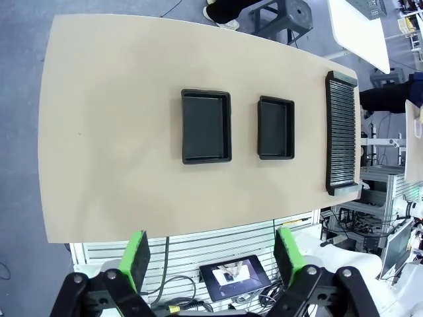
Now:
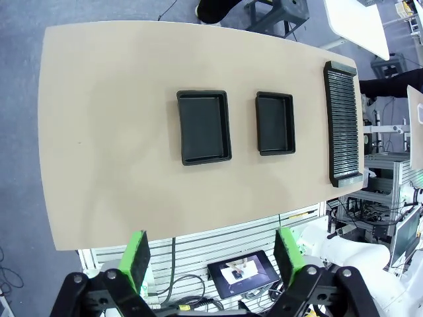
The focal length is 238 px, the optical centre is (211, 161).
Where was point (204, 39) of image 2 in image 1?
[211, 40]
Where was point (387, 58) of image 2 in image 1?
[388, 72]
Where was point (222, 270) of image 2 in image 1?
[214, 272]
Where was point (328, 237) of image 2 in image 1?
[321, 245]
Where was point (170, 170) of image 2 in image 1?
[170, 168]
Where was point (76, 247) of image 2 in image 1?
[67, 241]
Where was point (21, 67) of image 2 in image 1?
[23, 57]
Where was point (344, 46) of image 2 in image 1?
[345, 58]
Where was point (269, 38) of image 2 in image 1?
[274, 44]
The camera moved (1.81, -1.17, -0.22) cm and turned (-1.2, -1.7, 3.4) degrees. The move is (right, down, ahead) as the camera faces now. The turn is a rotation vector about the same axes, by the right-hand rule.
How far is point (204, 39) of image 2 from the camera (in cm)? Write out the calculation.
In image 1: (211, 40)
Lens distortion: too large to triangulate
Depth ~ 61.8 cm
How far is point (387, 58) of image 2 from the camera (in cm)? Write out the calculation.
In image 1: (388, 72)
Lens distortion: too large to triangulate
Depth ~ 105.3 cm
